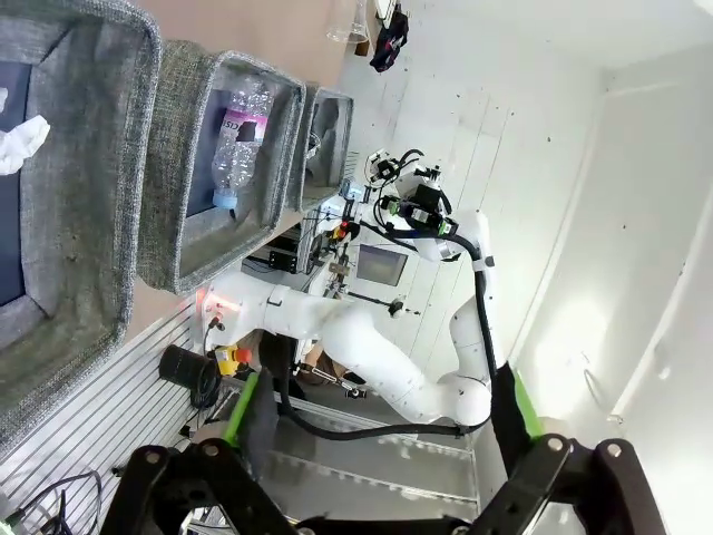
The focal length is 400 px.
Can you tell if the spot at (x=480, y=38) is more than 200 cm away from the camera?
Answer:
Yep.
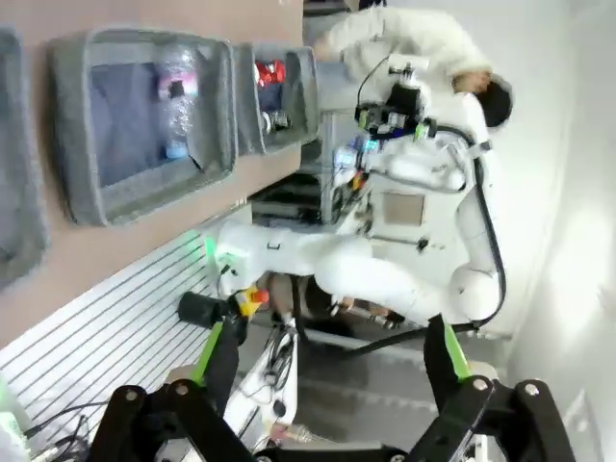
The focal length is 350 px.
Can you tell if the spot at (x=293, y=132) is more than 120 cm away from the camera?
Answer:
Nope.
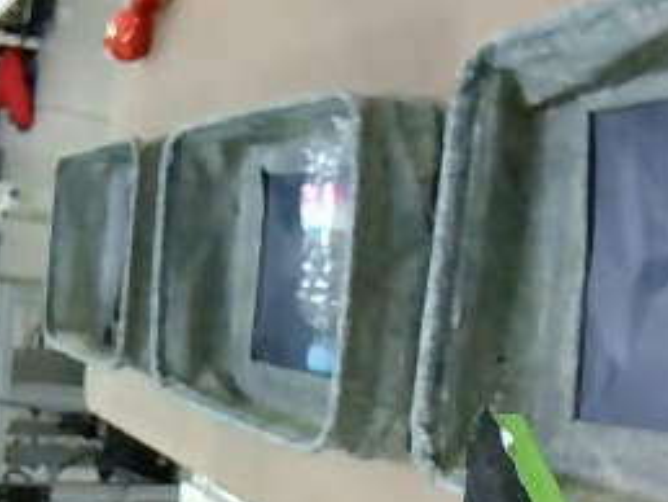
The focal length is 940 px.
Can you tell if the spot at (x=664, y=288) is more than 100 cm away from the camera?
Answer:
Nope.
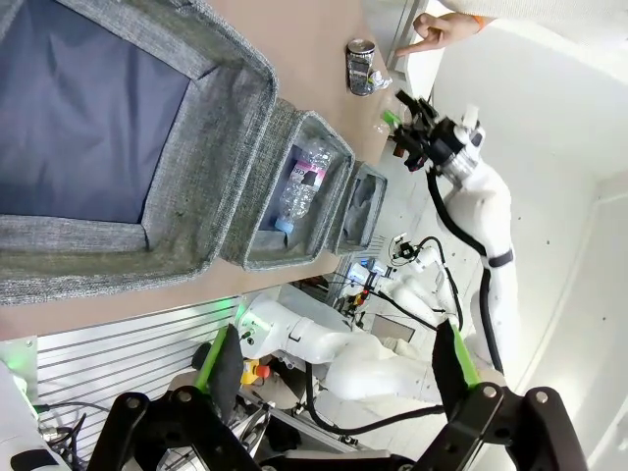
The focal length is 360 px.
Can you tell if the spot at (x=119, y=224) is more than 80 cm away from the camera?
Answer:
Nope.
